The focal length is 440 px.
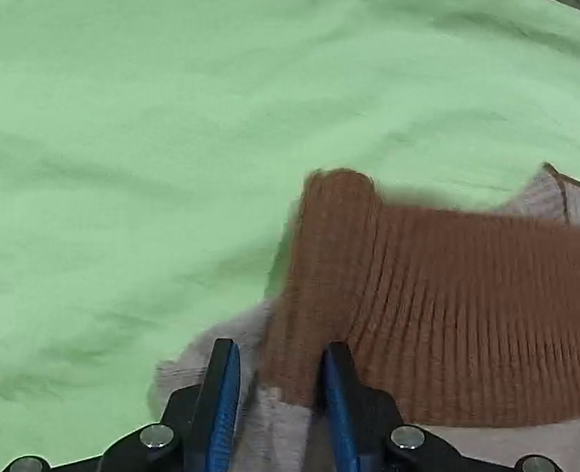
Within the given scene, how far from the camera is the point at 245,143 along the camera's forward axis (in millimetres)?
181

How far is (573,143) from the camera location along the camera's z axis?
19.6cm

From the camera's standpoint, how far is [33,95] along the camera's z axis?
180 millimetres

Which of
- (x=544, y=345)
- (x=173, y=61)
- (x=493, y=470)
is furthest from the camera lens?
(x=173, y=61)

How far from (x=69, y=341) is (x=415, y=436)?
12.0 cm

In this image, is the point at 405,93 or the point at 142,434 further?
the point at 405,93

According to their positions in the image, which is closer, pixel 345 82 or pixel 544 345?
pixel 544 345

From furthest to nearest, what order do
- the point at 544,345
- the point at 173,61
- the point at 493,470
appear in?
the point at 173,61
the point at 544,345
the point at 493,470

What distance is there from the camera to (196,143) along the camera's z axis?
0.18m

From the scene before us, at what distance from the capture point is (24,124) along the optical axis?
173mm

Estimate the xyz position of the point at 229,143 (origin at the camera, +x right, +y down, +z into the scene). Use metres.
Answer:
(-0.026, -0.039, 0.180)

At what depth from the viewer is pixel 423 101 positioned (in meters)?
0.20

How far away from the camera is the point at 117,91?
18.5 cm

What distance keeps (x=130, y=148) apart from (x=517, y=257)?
0.541 ft

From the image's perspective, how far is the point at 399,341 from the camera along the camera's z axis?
13.3 centimetres

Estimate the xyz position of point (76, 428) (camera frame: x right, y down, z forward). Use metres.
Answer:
(-0.073, 0.066, 0.125)

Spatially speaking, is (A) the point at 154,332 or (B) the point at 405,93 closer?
(A) the point at 154,332

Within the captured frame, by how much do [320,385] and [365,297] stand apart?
1.39 inches

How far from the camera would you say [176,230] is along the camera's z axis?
0.16 meters

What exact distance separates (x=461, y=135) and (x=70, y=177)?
0.18 metres

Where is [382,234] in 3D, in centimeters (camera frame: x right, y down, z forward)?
(3.3, -0.1, 15.3)

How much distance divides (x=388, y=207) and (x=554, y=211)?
0.304 feet

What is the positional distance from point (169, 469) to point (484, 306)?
0.388 feet
